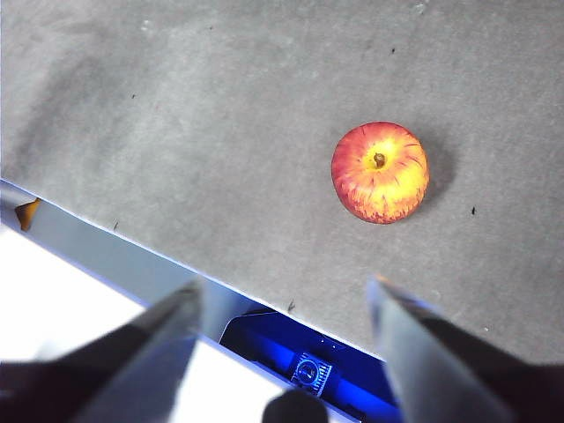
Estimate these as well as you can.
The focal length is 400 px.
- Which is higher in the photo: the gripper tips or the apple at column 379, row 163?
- the apple at column 379, row 163
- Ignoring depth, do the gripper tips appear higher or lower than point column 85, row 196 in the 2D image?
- lower
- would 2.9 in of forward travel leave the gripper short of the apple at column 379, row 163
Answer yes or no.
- yes
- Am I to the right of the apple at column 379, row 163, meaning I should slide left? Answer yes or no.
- no
